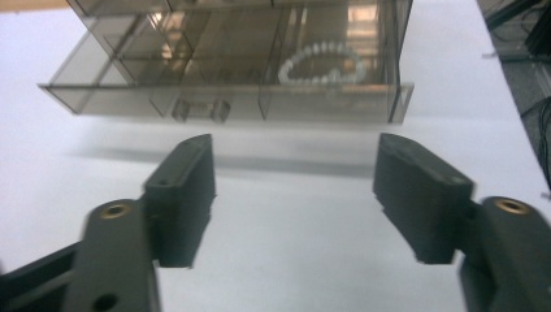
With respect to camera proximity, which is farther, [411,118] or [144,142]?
[144,142]

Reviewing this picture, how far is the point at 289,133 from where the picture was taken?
21.1 centimetres

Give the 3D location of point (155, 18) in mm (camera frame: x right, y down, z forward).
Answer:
(-90, -103, 211)

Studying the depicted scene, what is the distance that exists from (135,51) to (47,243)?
158 millimetres

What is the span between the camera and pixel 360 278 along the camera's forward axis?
0.147m

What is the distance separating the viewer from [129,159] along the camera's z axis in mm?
222

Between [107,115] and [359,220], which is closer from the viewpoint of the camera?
[359,220]

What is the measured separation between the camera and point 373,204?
16.9 cm

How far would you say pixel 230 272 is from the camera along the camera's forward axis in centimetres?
16.0

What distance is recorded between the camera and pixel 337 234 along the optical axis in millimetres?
163

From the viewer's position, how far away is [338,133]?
0.203 meters

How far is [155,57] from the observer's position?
0.236 m

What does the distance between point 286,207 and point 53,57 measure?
1.134 ft

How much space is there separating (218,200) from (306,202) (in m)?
0.058

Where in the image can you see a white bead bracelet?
(324, 63)

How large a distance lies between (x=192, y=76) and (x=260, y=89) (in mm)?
108

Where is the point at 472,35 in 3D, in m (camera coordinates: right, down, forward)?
(0.168, -0.102, 0.238)

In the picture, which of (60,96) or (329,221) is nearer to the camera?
(329,221)
